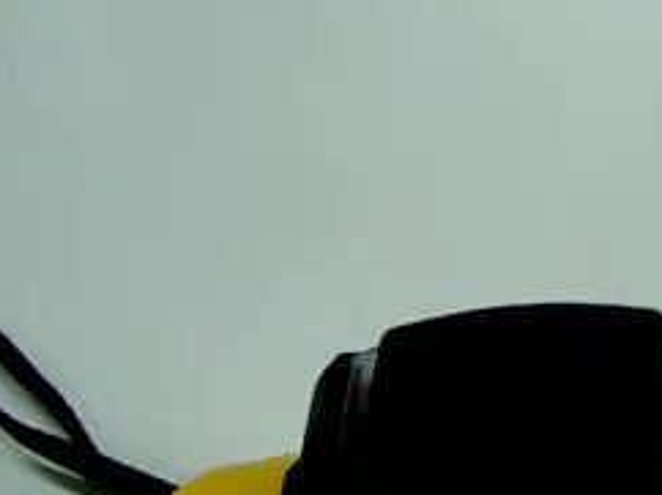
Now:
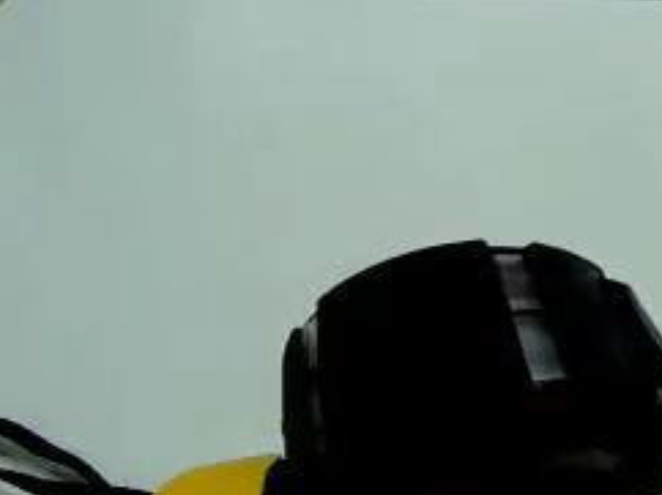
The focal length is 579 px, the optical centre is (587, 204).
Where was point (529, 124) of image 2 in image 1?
out of view
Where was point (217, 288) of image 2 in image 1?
[270, 227]
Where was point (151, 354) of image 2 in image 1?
[176, 287]
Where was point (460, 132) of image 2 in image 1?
[596, 101]
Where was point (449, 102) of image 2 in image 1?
[590, 64]
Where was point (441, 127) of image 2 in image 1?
[575, 90]
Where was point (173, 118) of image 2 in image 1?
[273, 19]
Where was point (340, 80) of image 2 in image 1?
[471, 13]
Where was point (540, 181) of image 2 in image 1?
out of view
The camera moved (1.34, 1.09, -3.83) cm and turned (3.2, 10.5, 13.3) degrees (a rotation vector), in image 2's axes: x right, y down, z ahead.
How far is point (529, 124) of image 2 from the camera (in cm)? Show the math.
In image 1: out of view, so can't triangulate
Depth: about 29.9 cm
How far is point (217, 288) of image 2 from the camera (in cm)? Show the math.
In image 1: (270, 227)
Lens distortion: too large to triangulate
Depth: about 18.0 cm
